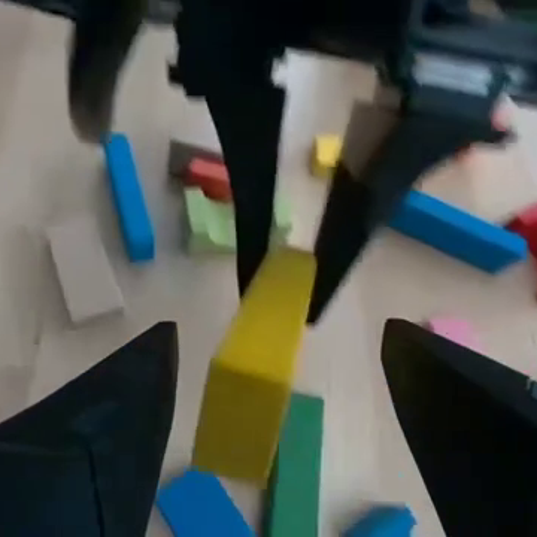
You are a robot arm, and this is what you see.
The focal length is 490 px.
Fingertips to the yellow arch block seen at (246, 400): how far? A rough figure will do.
=> 0.02m.
